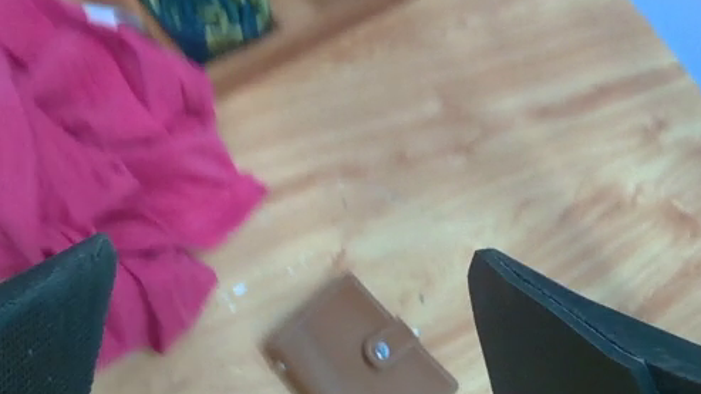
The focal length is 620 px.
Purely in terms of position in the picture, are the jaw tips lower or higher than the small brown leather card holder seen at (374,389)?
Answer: higher
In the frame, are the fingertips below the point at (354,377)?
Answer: no
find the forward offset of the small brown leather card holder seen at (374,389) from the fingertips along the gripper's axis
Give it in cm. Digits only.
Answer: 6.4
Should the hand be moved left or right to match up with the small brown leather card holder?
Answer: right
